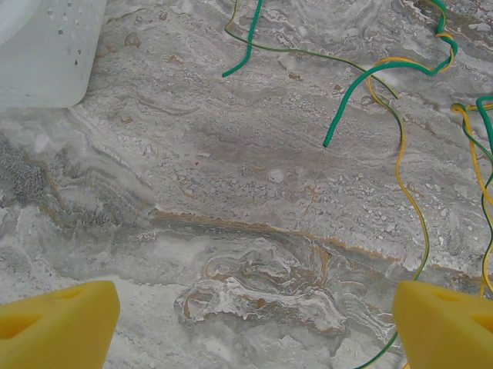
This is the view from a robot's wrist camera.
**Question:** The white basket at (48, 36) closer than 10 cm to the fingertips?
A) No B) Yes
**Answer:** A

